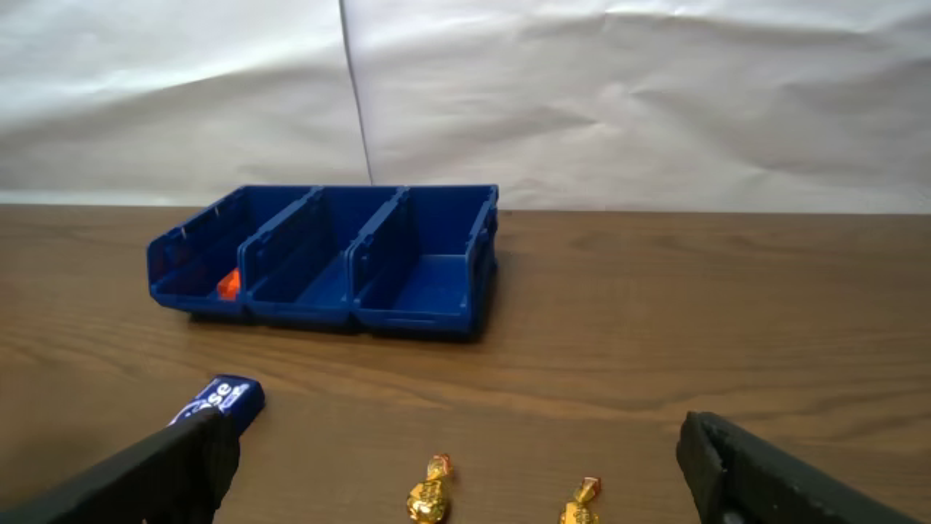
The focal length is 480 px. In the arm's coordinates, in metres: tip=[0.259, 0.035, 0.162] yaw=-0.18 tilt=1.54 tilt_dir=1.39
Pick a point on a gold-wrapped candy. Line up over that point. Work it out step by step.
Gold-wrapped candy: at (428, 499)
Where the gripper would land: below the image
Gap right in the image: about -0.035 m
Gap up in the image: about 0.089 m
Image right, in the arm's axes = (cos(yaw), sin(yaw)) = (cos(-0.18), sin(-0.18)) = (0.984, -0.179)
Image up, in the arm's axes = (-sin(yaw), cos(yaw)) = (0.179, 0.984)
Move = gap right * image right + gap up * image up = -0.035 * (0.984, -0.179) + 0.089 * (0.179, 0.984) = (-0.019, 0.094) m
New position = tip + move = (0.259, 0.035) + (-0.019, 0.094) = (0.240, 0.129) m
Length of the move = sqrt((-0.019)^2 + 0.094^2) = 0.096 m
Lined up before the move (within 0.02 m)? 0.096 >= 0.02, so no
